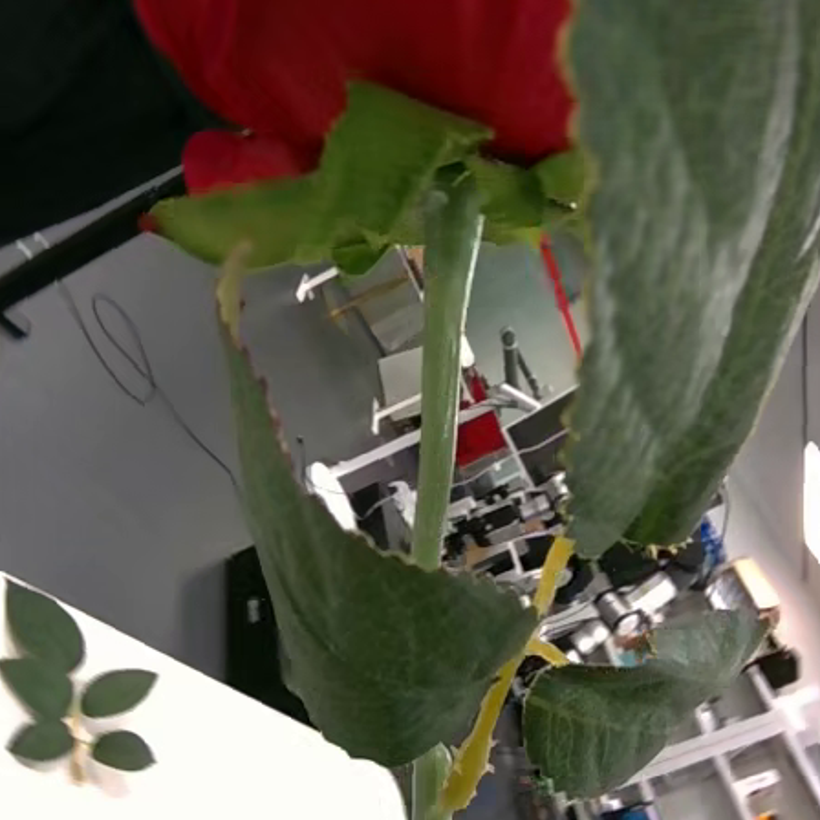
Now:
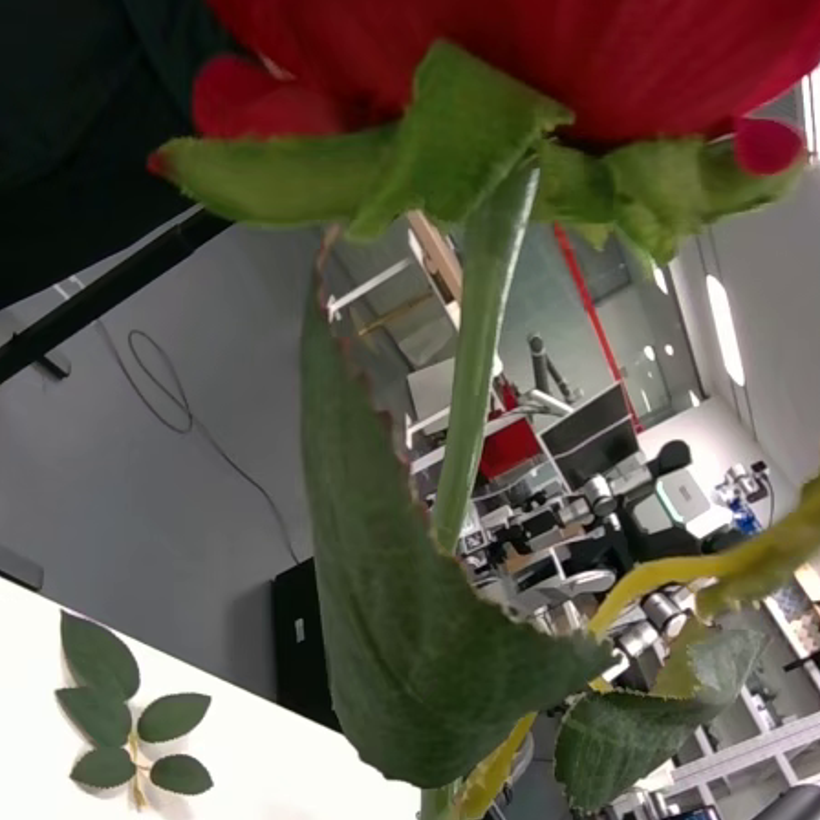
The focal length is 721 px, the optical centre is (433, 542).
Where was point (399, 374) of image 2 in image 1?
[371, 358]
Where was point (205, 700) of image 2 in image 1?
[152, 676]
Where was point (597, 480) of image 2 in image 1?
[559, 478]
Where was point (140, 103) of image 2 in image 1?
[116, 62]
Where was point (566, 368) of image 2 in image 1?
[536, 364]
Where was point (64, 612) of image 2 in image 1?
[10, 581]
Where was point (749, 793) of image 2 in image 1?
[687, 791]
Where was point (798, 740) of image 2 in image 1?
[738, 742]
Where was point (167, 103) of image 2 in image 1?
[145, 65]
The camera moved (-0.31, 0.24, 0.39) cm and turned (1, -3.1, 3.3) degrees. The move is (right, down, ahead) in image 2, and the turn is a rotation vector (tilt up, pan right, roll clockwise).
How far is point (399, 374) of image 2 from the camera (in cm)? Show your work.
Match in image 1: (371, 358)
Lens distortion: small
Without the rotation = (371, 358) rotated by (-1, 3.1, -3.3) degrees = (400, 375)
Disparity in x = 400 - 399 = 1 px, too small to triangulate
Estimated depth ≈ 620.1 cm
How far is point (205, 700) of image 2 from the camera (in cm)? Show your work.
Match in image 1: (152, 676)
Lens distortion: small
Without the rotation = (152, 676) rotated by (-1, 3.1, -3.3) degrees = (203, 701)
Disparity in x = 203 - 205 = -2 px, too small to triangulate
Estimated depth ≈ 54.0 cm
